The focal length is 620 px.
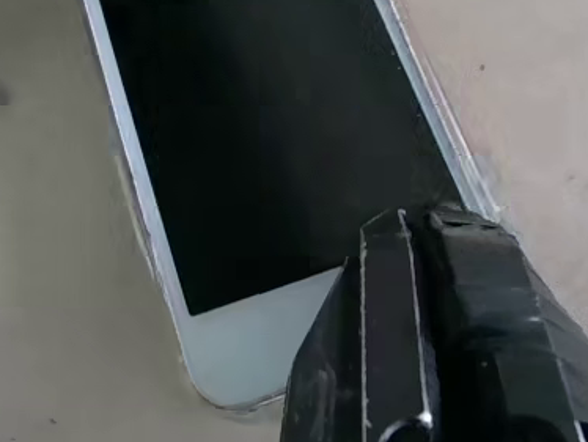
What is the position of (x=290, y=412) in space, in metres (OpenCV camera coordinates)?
(0.000, 0.019, 0.063)

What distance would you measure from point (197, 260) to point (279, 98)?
0.032m

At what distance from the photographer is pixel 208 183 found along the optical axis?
0.106 meters

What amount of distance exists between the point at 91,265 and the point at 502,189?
78mm

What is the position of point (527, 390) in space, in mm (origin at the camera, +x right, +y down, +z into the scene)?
(22, 16, 57)

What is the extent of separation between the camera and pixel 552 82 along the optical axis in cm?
12.5

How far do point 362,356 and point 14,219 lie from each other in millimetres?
82

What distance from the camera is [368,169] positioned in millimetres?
112

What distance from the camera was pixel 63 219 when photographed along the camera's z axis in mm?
117

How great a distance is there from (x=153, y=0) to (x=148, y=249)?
4.7 cm

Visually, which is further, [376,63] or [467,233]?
[376,63]

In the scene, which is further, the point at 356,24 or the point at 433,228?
the point at 356,24

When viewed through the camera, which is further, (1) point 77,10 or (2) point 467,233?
(1) point 77,10

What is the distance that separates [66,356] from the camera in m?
0.110

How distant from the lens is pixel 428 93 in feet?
0.362

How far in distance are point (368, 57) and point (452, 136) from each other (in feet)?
0.070

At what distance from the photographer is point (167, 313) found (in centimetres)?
11.1

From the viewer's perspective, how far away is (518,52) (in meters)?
0.127

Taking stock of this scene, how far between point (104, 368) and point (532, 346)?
7.5 centimetres

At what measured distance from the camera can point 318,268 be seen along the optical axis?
0.110 metres

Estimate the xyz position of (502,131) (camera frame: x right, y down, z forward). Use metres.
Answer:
(0.042, -0.018, 0.122)
